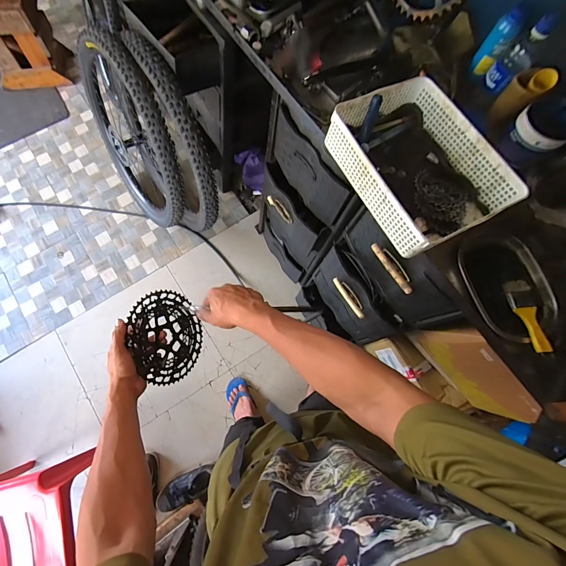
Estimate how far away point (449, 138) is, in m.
0.584
